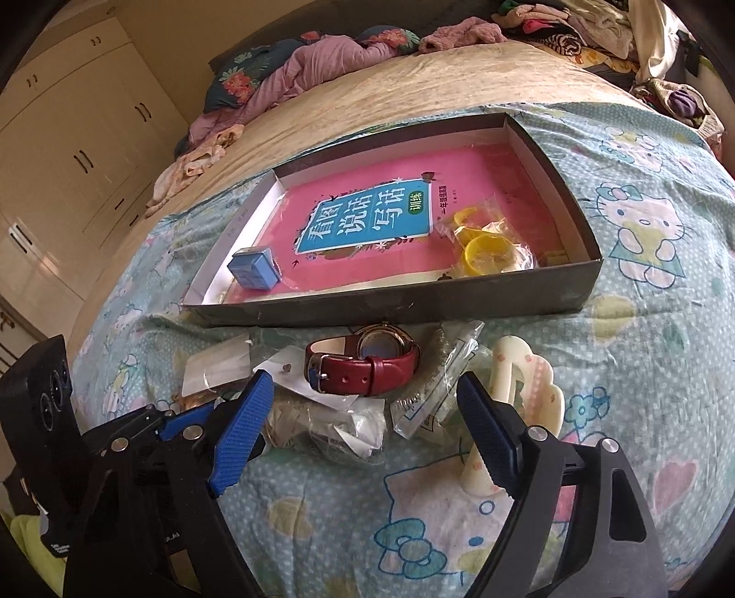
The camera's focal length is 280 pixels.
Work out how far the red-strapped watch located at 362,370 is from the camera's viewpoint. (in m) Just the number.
0.107
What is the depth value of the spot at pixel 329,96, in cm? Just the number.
74.4
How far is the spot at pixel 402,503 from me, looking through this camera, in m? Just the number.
0.116
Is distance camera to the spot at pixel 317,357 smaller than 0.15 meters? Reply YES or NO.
YES
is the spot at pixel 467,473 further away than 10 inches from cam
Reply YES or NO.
NO
